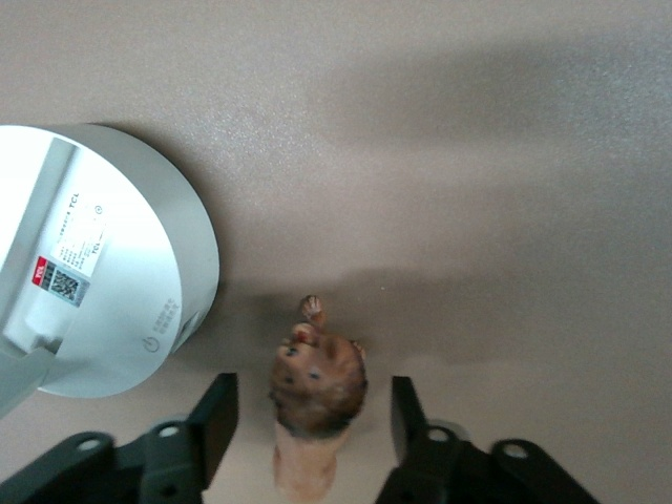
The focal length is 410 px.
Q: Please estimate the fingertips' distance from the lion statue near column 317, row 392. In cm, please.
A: The gap is 4.2 centimetres.
